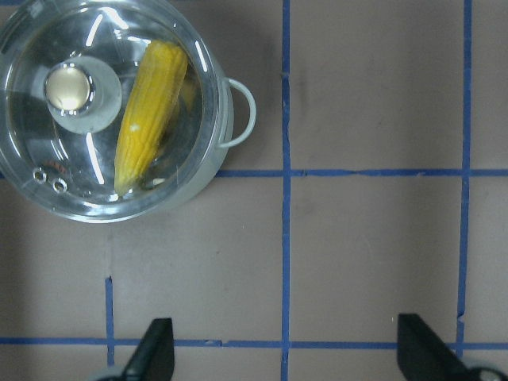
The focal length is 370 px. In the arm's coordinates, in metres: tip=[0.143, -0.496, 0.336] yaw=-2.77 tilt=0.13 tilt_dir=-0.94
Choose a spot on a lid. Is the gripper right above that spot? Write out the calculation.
Lid: pixel (46, 35)
Where the gripper would land: (274, 235)
Gap right in the image ~ -0.235 m
Gap up in the image ~ 0.230 m
Image right, in the arm's axes = (cos(yaw), sin(yaw)) = (cos(-2.77), sin(-2.77)) = (-0.932, -0.363)
Image up, in the arm's axes = (-sin(yaw), cos(yaw)) = (0.363, -0.932)
Move = gap right * image right + gap up * image up = -0.235 * (-0.932, -0.363) + 0.230 * (0.363, -0.932) = (0.303, -0.129) m
Target = tip + move = (0.143, -0.496) + (0.303, -0.129) = (0.446, -0.625) m
Length of the move = sqrt(0.303**2 + (-0.129)**2) = 0.329 m
Lined up (within 0.02 m)? 0.329 >= 0.02, so no
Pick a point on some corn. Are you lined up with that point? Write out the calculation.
Corn: pixel (163, 67)
Where the gripper would land: (274, 235)
Gap right in the image ~ -0.117 m
Gap up in the image ~ 0.197 m
Image right, in the arm's axes = (cos(yaw), sin(yaw)) = (cos(-2.77), sin(-2.77)) = (-0.932, -0.363)
Image up, in the arm's axes = (-sin(yaw), cos(yaw)) = (0.363, -0.932)
Move = gap right * image right + gap up * image up = -0.117 * (-0.932, -0.363) + 0.197 * (0.363, -0.932) = (0.181, -0.141) m
Target = tip + move = (0.143, -0.496) + (0.181, -0.141) = (0.324, -0.637) m
Length of the move = sqrt(0.181**2 + (-0.141)**2) = 0.229 m
Lined up (within 0.02 m)? 0.229 >= 0.02, so no
